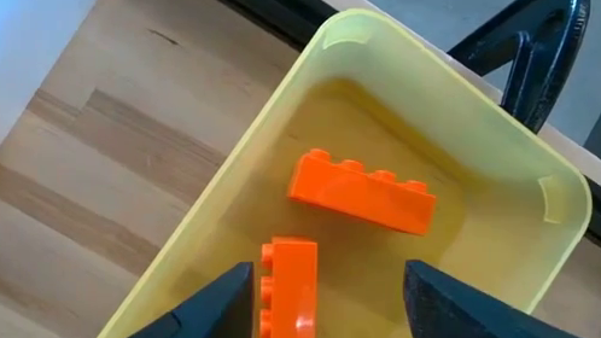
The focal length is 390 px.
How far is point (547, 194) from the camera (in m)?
0.166
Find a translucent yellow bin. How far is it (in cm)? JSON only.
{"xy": [373, 102], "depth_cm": 20.0}
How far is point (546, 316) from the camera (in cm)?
22.3
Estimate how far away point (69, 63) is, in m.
0.192
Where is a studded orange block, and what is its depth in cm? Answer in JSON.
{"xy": [290, 255], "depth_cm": 16.8}
